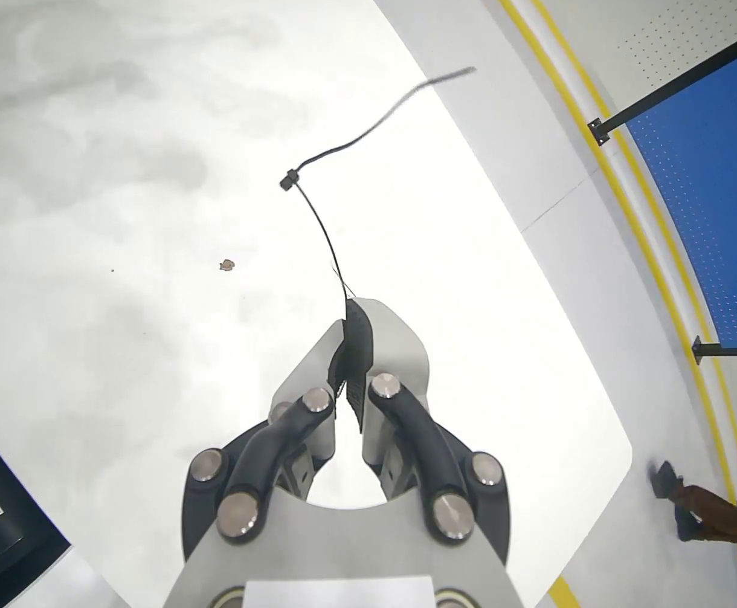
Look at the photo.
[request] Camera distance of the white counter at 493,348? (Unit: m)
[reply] It's about 0.377 m away.
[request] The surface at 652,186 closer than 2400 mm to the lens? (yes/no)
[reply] Yes.
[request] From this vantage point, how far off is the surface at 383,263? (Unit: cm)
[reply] Depth: 33.9 cm.
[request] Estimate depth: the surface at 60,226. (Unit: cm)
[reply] 22.9 cm or so.
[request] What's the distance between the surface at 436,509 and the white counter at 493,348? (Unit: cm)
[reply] Around 35.1 cm.
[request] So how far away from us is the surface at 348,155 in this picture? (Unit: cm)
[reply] I'd estimate 34.0 cm.
